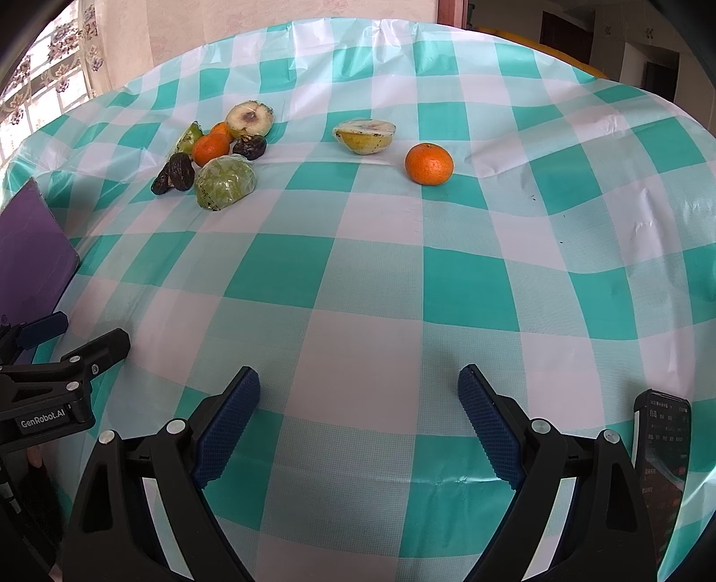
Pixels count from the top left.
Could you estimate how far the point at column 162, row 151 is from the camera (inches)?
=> Estimated at 11.5in.
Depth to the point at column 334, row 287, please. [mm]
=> Estimated at 153mm.
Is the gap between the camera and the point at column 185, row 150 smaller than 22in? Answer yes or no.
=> yes
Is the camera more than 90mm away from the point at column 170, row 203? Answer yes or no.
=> yes
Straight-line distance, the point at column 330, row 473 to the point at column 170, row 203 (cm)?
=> Looks like 27.8cm.
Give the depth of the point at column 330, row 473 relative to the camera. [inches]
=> I'd say 3.7in.
